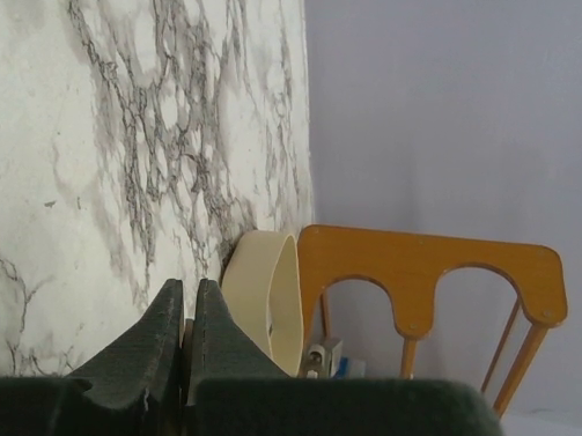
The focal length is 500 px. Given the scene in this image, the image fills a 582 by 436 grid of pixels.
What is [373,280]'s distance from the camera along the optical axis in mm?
640

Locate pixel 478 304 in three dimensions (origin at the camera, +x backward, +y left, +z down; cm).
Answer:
(-85.8, -29.9, 14.1)

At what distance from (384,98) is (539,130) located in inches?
7.35

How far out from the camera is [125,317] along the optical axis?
0.268m

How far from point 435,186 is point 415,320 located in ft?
0.741

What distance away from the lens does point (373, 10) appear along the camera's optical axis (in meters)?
0.614

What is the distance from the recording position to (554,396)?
961 mm

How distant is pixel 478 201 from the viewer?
2.432 ft

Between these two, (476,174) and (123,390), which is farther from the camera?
(476,174)

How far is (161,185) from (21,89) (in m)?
0.124

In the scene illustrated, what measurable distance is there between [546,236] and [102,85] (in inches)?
27.08

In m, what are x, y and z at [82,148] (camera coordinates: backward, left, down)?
(-0.219, 0.095, -0.032)

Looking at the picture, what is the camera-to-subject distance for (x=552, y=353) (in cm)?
89.3

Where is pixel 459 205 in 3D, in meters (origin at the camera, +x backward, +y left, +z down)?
(-0.752, -0.236, -0.017)

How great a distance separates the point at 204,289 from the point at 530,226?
706 mm

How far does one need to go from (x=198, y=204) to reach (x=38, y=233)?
0.162 m

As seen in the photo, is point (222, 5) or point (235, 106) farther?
point (235, 106)

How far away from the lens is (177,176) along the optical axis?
31.6cm

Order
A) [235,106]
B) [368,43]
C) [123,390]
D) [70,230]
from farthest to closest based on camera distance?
[368,43]
[235,106]
[70,230]
[123,390]

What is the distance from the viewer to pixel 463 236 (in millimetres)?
783

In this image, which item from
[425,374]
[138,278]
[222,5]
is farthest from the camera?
[425,374]

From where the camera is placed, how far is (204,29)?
0.337 m

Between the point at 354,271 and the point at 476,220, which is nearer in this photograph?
the point at 354,271
